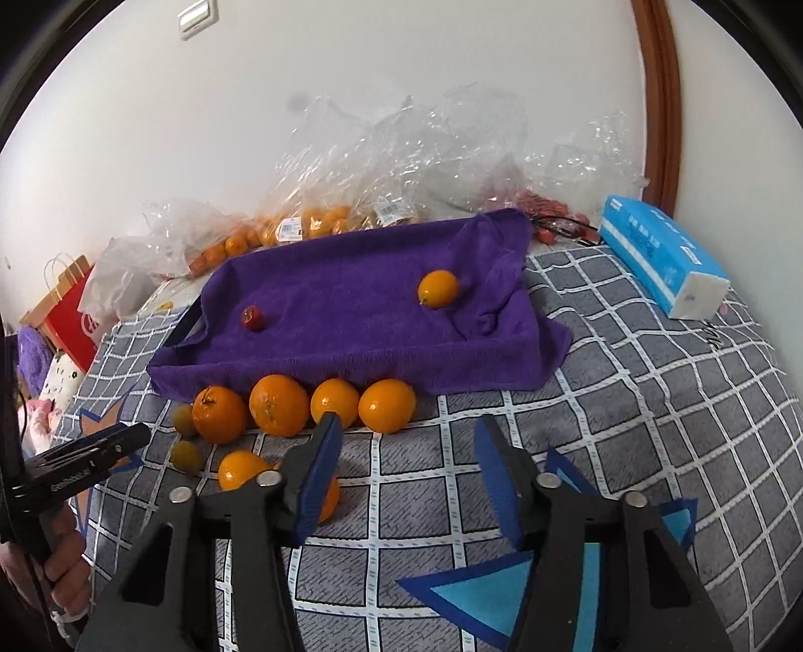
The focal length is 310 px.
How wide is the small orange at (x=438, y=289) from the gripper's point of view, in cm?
3.6 centimeters
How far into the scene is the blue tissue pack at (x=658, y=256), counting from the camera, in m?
0.211 meters
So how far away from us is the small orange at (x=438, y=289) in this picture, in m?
0.247 meters
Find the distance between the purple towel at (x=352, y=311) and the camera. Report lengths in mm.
281 millimeters
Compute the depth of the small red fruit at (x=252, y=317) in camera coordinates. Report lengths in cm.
27.0 centimeters
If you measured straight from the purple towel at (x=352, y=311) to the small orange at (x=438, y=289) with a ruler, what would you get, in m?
0.084 meters
